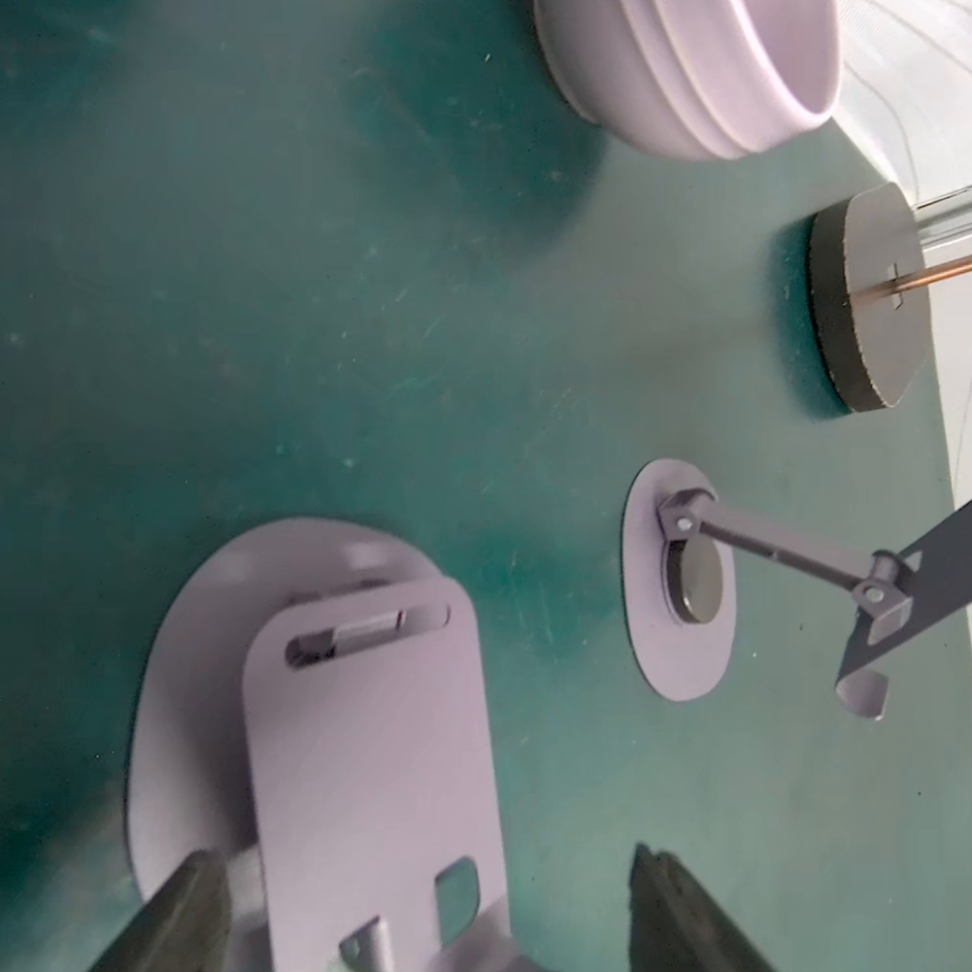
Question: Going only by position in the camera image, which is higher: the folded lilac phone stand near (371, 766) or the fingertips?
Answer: The folded lilac phone stand near (371, 766)

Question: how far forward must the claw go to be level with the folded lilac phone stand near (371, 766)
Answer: 2.9 cm

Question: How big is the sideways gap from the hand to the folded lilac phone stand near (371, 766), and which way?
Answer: Left by 1.2 cm

